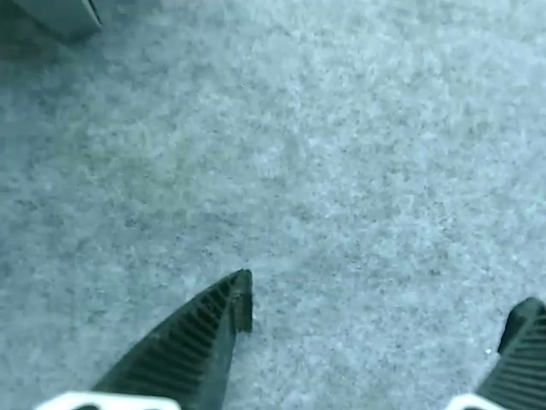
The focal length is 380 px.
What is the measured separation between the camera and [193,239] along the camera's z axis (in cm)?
12.3

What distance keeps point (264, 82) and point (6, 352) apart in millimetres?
115

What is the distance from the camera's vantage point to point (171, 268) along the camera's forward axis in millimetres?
122

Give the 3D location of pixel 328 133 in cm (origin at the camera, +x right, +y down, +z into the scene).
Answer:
(1.6, -2.5, 13.3)

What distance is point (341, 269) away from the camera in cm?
13.0

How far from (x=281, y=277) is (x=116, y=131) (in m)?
0.07

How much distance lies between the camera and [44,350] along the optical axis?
0.12m

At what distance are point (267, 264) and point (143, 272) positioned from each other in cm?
3.9

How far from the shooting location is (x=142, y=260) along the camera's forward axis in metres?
0.12

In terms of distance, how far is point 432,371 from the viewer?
13.2 cm

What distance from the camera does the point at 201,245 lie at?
0.12 metres

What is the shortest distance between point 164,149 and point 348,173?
6.2 cm

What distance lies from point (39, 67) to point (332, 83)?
94mm

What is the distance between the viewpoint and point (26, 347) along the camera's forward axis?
11.4cm

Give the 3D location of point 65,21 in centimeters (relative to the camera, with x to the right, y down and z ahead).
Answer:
(-6.6, -5.6, 11.7)

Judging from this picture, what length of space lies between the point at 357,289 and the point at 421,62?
8.5cm

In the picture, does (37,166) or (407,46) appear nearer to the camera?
(37,166)

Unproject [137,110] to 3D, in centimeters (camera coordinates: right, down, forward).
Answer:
(-4.6, -3.0, 12.3)

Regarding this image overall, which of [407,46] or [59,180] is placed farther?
[407,46]

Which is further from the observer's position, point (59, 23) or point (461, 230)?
point (461, 230)

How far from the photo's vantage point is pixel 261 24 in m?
0.13
